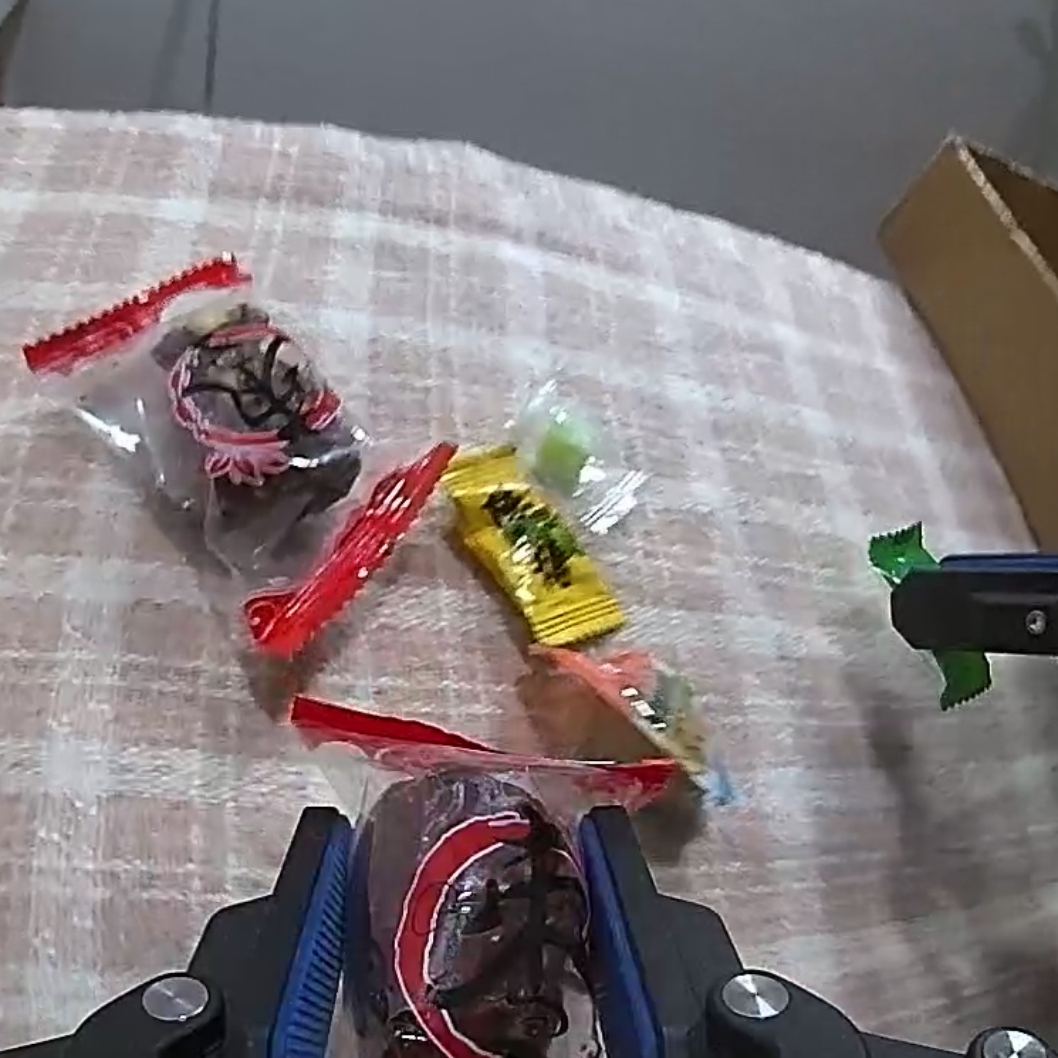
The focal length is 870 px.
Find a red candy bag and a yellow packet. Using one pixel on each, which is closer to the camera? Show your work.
Red candy bag: pixel (193, 384), depth: about 15.2 cm
Yellow packet: pixel (509, 526), depth: about 18.4 cm
Depths: 15.2 < 18.4
Closer: red candy bag
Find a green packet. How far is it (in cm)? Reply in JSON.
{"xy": [895, 557], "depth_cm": 18.5}
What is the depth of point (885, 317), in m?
0.302
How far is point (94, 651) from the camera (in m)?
0.151
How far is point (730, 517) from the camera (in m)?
0.218
